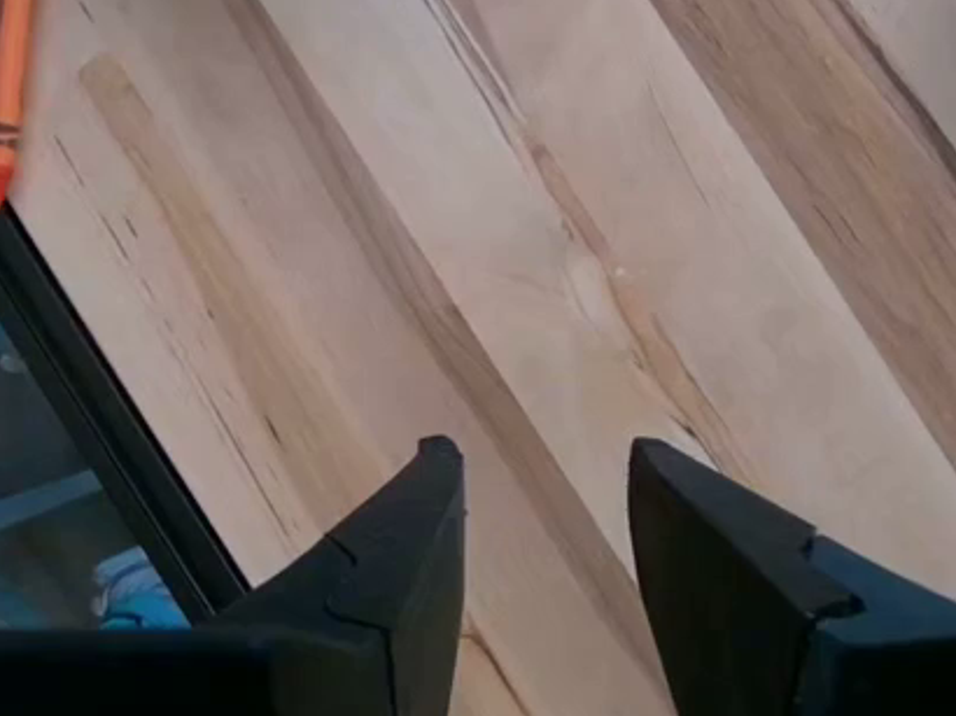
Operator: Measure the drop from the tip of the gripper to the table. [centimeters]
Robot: 10.0 centimetres.
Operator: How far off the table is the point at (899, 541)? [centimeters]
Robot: 0.0 centimetres.
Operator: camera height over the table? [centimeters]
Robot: 20.8 centimetres.
